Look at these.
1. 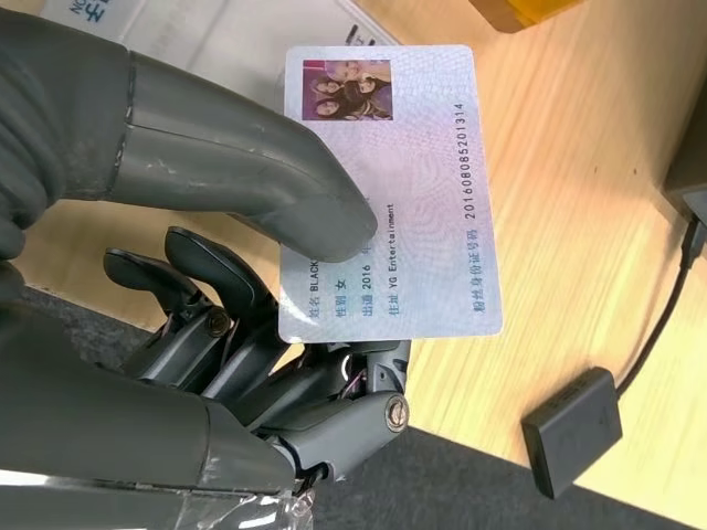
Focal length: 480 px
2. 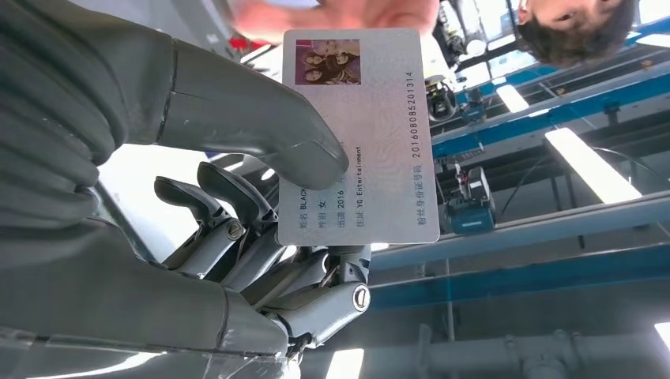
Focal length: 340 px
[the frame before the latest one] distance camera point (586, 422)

371 mm

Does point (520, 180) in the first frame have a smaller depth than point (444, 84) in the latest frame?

yes

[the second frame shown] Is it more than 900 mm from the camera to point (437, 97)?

yes

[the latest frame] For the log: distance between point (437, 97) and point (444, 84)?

89 mm

